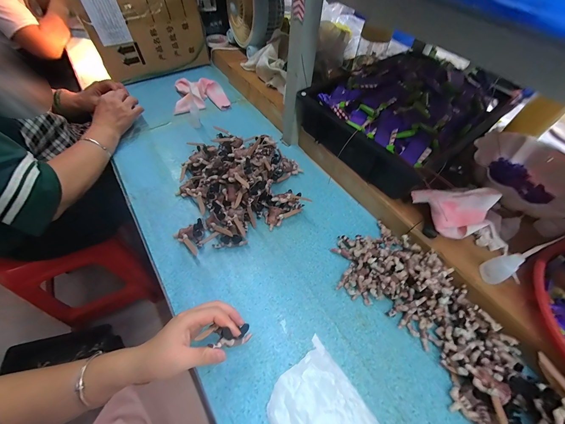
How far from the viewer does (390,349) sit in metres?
0.38

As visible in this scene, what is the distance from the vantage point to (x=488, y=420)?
31.8cm

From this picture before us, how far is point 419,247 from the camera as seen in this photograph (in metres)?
0.44

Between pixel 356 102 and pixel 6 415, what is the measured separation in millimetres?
678

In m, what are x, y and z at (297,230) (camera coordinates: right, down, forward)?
(0.030, 0.038, 0.495)

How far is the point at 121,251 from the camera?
2.643 ft

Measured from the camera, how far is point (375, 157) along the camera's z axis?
1.459 feet

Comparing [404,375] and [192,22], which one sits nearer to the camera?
[404,375]

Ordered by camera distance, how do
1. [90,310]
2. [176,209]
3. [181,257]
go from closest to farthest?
[181,257]
[176,209]
[90,310]

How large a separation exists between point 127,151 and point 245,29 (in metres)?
0.52

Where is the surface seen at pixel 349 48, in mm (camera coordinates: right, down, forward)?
(225, -549, 813)

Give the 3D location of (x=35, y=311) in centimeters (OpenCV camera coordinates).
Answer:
(-110.6, 44.6, 108.9)

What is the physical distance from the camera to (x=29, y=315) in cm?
107.5

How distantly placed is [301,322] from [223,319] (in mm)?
139

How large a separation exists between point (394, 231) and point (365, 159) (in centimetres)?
15.4

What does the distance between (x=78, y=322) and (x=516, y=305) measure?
1.25m

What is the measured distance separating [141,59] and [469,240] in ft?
3.18

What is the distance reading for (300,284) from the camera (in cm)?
43.5

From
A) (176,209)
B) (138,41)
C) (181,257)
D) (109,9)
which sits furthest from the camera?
(138,41)

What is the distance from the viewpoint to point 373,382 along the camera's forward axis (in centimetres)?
35.6

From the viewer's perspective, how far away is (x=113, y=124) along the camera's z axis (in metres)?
0.57

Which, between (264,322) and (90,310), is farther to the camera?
(90,310)

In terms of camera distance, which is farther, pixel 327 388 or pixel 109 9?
pixel 109 9
